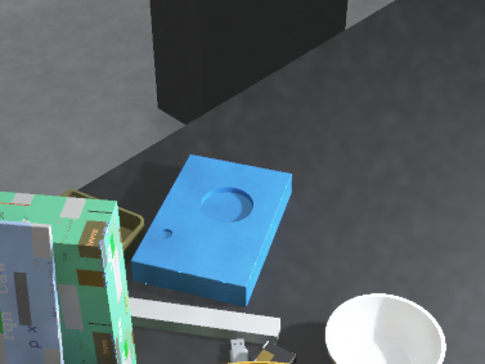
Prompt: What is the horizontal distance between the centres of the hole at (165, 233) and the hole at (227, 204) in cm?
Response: 7.4

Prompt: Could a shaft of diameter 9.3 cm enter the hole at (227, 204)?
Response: nope

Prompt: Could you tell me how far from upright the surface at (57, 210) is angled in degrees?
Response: 90

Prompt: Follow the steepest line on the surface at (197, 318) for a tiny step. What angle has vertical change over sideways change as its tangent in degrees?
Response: 2

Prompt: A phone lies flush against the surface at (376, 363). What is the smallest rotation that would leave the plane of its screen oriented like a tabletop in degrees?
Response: 0

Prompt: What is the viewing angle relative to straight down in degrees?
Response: 49

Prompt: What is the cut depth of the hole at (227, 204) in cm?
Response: 0.7

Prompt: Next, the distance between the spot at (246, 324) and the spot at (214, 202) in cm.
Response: 16.1

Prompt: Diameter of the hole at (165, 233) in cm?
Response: 1.3

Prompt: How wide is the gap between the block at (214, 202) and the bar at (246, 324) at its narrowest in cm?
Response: 1.9

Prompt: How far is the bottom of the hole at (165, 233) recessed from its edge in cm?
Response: 0.3

